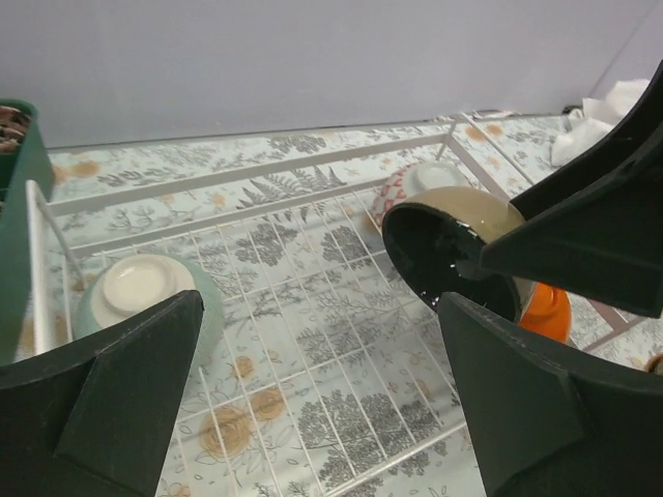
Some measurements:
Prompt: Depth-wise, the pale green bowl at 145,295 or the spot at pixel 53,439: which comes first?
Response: spot at pixel 53,439

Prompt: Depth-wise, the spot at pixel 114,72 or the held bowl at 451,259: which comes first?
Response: held bowl at 451,259

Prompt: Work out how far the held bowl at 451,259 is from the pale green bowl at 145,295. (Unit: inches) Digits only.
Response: 8.6

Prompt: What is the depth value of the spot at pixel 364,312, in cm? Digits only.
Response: 41.7

